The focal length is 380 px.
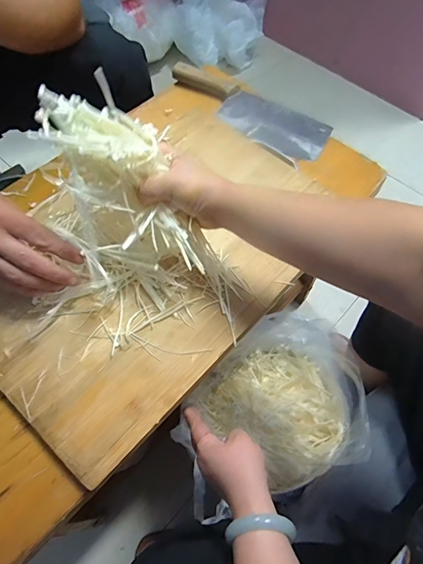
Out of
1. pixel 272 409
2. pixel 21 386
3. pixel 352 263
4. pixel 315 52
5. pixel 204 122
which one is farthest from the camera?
pixel 315 52

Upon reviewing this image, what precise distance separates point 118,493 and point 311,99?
148.4 cm

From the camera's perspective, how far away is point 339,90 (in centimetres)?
146.6

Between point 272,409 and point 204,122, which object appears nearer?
point 272,409

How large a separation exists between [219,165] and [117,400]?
1.197ft

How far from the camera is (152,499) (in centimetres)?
77.1

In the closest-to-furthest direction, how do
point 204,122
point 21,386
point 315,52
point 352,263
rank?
point 352,263, point 21,386, point 204,122, point 315,52

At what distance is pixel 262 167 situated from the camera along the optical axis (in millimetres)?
582

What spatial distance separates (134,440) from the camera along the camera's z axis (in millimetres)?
391

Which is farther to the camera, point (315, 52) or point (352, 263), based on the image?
point (315, 52)

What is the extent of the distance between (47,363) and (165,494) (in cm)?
49.8

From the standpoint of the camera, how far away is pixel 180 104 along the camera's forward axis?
0.69 metres

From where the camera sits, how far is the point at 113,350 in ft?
1.44

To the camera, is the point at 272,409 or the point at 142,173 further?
the point at 272,409

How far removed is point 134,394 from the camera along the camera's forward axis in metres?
0.42

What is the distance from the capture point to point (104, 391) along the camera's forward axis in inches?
16.52

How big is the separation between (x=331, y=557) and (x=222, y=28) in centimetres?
161.2

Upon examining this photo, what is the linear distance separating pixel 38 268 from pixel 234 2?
4.700 feet

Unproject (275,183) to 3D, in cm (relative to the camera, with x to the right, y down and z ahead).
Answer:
(9.6, -14.4, 57.2)

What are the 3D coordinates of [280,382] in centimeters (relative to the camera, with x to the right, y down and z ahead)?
(11.7, 17.1, 63.4)

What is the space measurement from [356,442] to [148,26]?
1489 millimetres

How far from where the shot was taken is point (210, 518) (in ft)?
1.86

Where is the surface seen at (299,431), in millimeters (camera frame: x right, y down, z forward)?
(139, 235, 580)
